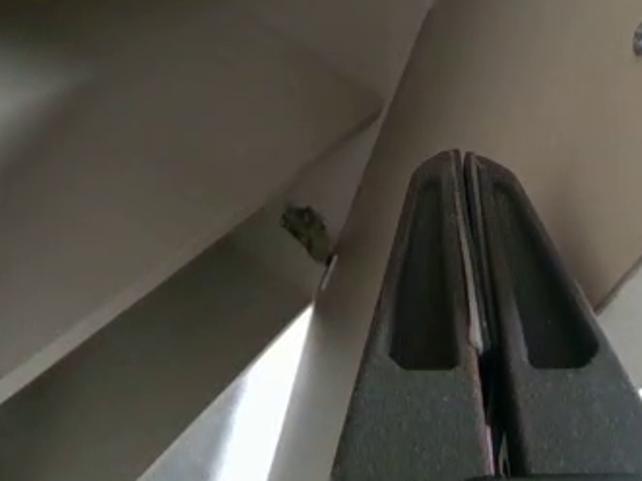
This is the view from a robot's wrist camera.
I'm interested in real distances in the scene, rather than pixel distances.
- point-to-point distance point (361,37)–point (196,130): 0.152m
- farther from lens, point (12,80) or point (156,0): point (156,0)
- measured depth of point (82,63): 0.436m
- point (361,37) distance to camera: 0.477m
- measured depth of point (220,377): 0.576m
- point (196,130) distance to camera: 0.415m
